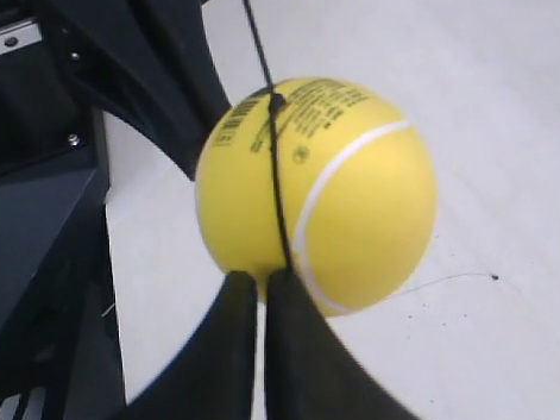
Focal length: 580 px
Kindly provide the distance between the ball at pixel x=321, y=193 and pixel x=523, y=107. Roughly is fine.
33 centimeters

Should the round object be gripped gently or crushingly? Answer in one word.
Gently

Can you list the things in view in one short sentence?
There is a yellow ball, a thin dark cord, black gripper parts and a pale surface with a thin dark line on it.

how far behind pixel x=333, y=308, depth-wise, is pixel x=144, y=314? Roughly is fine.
23 centimeters

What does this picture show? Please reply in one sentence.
A yellow ball with a white stripe and dark printing is seen close up near black gripper parts, above a pale surface.

